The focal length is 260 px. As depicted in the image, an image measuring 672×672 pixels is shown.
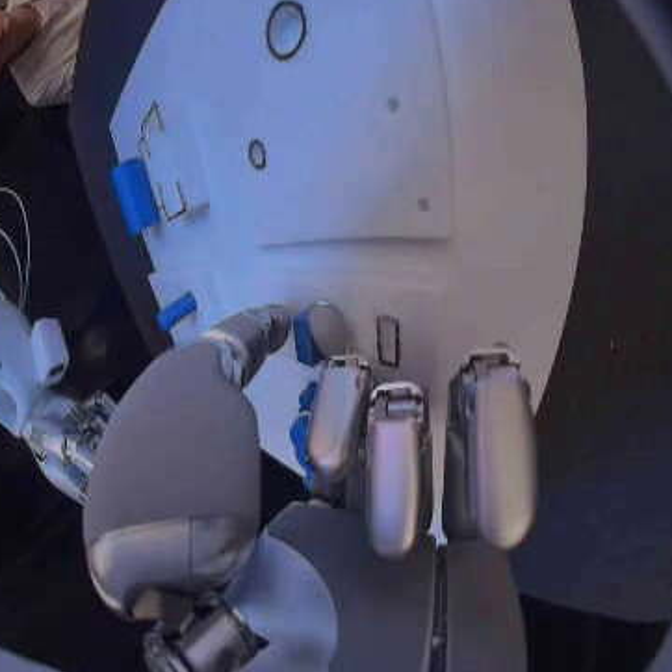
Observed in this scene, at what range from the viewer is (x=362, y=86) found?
0.079m

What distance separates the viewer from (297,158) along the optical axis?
4.12 inches

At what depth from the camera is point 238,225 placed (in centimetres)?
14.9

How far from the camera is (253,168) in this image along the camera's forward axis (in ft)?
0.393

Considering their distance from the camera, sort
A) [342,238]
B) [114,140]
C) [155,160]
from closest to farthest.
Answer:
[342,238] < [155,160] < [114,140]

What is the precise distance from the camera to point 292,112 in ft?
0.315

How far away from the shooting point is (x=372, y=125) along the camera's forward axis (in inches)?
3.31

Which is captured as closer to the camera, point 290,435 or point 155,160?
point 155,160

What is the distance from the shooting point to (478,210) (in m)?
0.083

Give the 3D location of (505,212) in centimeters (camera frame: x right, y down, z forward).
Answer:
(6.3, -3.7, 7.8)

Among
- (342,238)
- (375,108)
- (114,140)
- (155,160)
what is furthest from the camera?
(114,140)

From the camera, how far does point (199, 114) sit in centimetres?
12.5

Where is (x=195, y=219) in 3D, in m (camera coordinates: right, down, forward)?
(-0.110, -0.077, 0.174)

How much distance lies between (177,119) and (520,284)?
0.679 ft

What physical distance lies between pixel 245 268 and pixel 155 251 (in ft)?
0.586

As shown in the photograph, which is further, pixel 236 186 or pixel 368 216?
pixel 236 186

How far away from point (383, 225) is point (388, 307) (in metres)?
0.031

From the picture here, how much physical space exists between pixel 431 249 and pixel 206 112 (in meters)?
0.145

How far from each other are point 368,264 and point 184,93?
155mm

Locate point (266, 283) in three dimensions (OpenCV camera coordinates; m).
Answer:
(-0.045, -0.028, 0.157)

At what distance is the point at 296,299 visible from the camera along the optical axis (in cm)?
14.8

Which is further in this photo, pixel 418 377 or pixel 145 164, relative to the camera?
pixel 145 164

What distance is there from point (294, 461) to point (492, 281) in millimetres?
238
